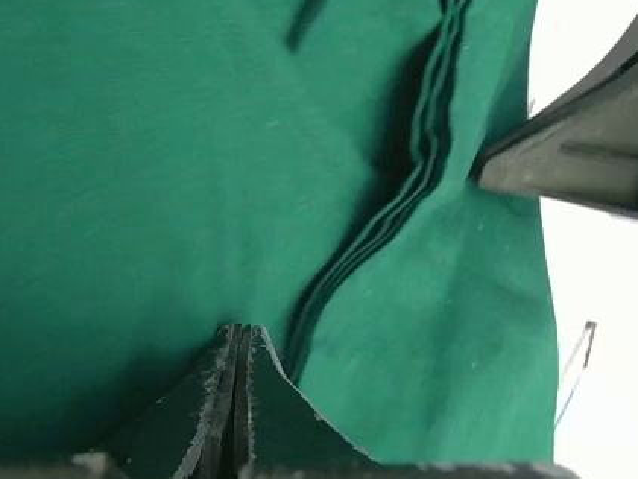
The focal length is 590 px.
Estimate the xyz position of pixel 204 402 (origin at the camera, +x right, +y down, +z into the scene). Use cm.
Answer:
(-1.8, 2.6, 9.3)

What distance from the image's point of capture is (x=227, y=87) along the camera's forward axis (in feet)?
0.40

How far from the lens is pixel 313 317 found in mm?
167

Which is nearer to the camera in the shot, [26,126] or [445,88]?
[26,126]

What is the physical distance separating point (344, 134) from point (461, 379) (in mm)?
121

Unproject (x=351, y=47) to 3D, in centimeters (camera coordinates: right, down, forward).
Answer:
(0.9, -5.1, 15.8)

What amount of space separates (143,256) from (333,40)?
0.08m

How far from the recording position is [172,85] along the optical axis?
0.363 feet

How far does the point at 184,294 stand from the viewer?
126 mm

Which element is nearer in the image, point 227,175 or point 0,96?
point 0,96

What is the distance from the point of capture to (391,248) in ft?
0.63

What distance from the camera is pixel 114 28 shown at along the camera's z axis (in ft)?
0.32

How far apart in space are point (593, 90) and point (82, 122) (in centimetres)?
22.4

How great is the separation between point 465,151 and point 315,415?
0.16m

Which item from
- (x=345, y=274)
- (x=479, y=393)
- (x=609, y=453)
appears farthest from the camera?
(x=609, y=453)

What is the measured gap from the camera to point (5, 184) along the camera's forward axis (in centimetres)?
8.8

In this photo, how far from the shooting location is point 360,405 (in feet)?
0.65

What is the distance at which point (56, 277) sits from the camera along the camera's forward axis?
0.10 metres

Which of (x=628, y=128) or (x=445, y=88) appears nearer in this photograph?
(x=445, y=88)

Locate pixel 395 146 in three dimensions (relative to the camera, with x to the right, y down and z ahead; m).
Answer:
(0.024, -0.029, 0.189)

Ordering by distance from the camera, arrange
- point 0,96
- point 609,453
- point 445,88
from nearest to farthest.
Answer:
1. point 0,96
2. point 445,88
3. point 609,453

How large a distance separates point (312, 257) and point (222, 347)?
0.163 ft

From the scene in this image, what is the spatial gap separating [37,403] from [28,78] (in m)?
0.06
